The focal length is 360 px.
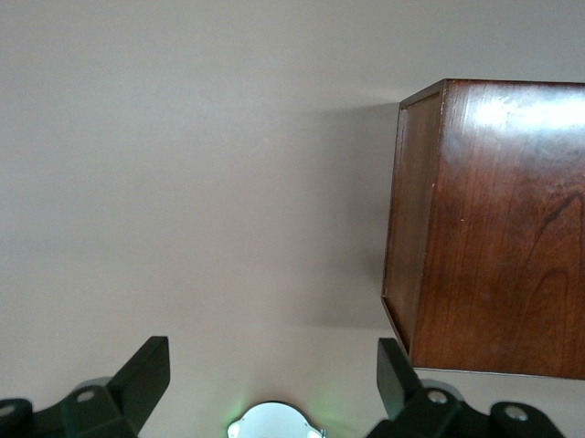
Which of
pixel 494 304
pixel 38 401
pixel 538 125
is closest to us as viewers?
pixel 538 125

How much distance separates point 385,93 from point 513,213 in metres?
0.285

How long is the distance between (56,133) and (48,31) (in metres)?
0.164

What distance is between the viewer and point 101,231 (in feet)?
2.126

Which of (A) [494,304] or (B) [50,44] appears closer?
(A) [494,304]

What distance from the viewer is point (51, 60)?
0.591 metres

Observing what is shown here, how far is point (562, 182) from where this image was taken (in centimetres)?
38.4

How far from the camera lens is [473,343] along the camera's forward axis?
42.8 cm

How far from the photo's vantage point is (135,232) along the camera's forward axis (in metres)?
0.645

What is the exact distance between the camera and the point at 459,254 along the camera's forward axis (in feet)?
1.335

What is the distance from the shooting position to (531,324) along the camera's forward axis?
41.9 cm

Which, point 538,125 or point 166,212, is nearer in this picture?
point 538,125

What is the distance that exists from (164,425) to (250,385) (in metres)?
0.211

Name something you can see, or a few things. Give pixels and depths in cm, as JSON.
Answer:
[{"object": "box", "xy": [494, 228], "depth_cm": 39.9}]

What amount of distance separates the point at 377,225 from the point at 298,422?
16.25 inches

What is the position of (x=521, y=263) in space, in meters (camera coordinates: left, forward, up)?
(-0.260, 0.405, -0.047)

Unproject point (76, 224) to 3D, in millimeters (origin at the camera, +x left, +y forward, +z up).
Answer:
(404, 648, -2)

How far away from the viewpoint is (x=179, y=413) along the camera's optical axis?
719 millimetres
